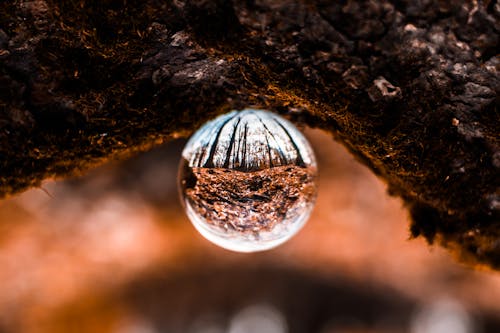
| width of the glass sphere located at (248, 180) | 8cm |
